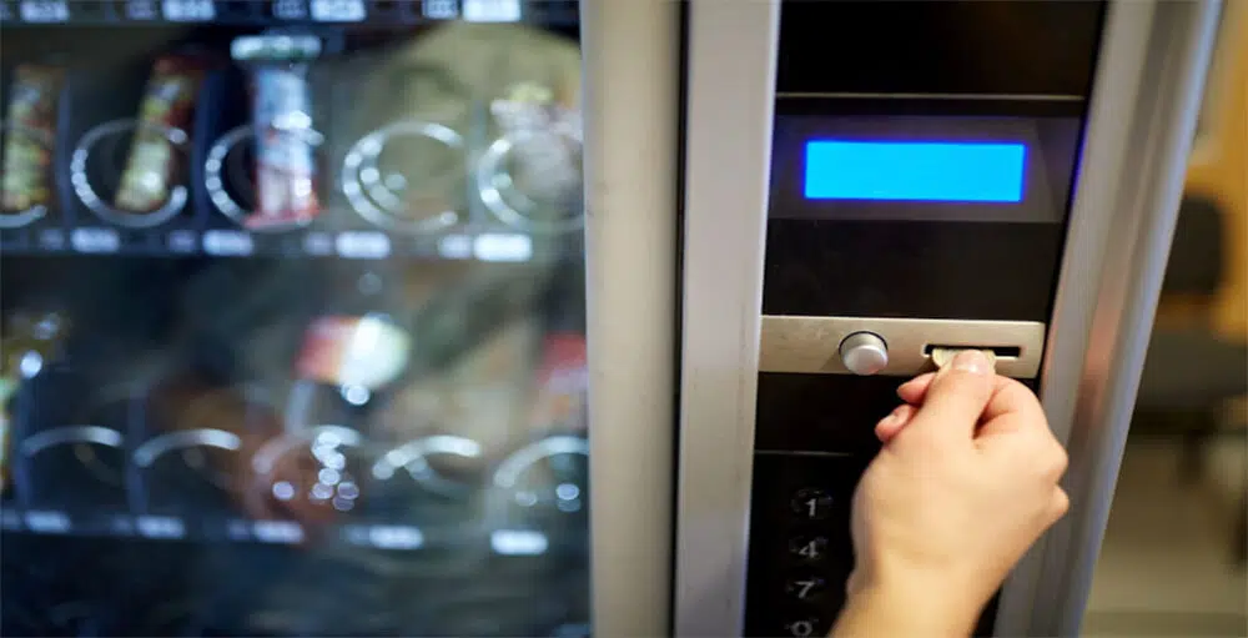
Does the snack package located at <282, 127> have a width larger than 83mm? (yes/no)
=> No.
In this picture, how far from the camera is the snack package located at <282, 127>, in mm?
=> 919
please estimate depth for the display screen bezel
Report lengths in mm.
=> 635
